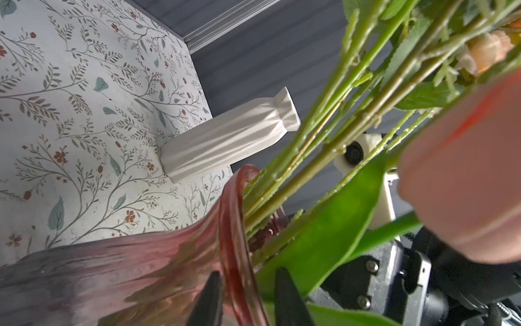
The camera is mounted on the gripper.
The range from the camera to the spot at (x=218, y=20) is 0.717 metres.
The Euclidean distance from the spot at (x=32, y=132) to the spot at (x=186, y=84) measures 0.417 metres.
The distance separating the spot at (x=9, y=153) and the spot at (x=218, y=20) is roughly 0.657 metres.
The range from the camera to the spot at (x=282, y=128) is 0.385 metres.
From the viewpoint of this photo, the spot at (x=9, y=153) is 0.208 metres away.
The distance between the lens and the spot at (x=186, y=84) is 0.613 metres.
The camera sees the spot at (x=32, y=132) at a depth of 0.231 metres.
Relative to the camera, the spot at (x=245, y=57) sits at a depth of 0.736 metres.
